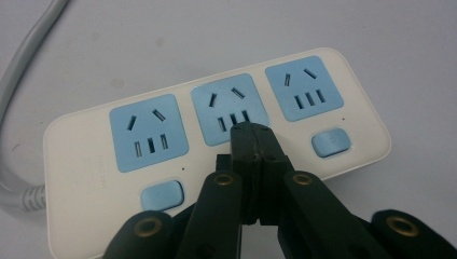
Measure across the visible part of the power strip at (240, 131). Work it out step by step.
Physical size ~ 16.4 cm
Edge pixels: (48, 197), (362, 90)
Size in pixels = sqrt((362 - 48)**2 + (197 - 90)**2) = 332 px
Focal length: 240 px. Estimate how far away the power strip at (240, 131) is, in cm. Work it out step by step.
Depth = focal length * physical size / size in pixels = 240 * 16.4 / 332 = 11.9 cm
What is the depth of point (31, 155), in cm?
14.0
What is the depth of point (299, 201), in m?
0.061
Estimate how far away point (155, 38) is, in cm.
17.3
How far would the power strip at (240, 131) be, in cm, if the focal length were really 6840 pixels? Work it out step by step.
Depth = focal length * physical size / size in pixels = 6840 * 16.4 / 332 = 337.9 cm
